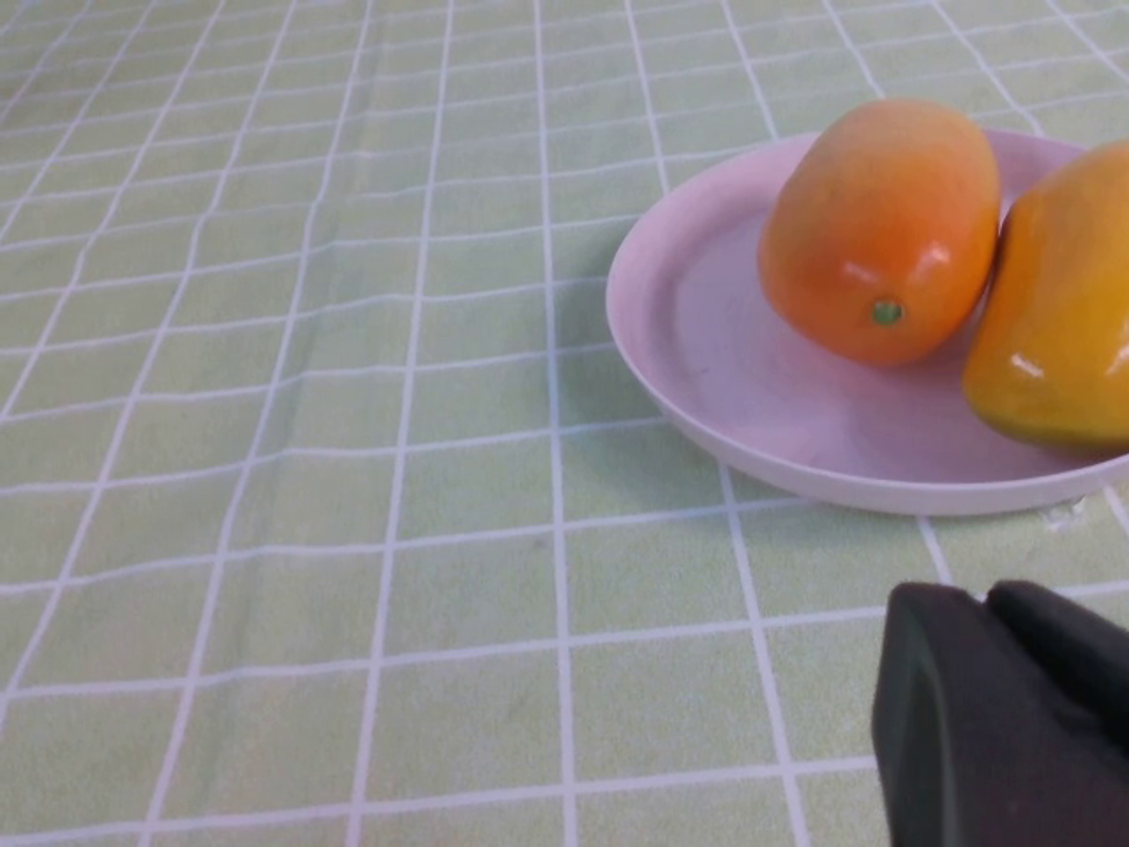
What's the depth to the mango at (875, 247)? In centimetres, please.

I'd say 27.5 cm.

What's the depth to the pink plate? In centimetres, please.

I'd say 30.6 cm.

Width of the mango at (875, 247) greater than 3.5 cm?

Yes.

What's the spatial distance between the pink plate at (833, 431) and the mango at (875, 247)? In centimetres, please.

~5.6 cm

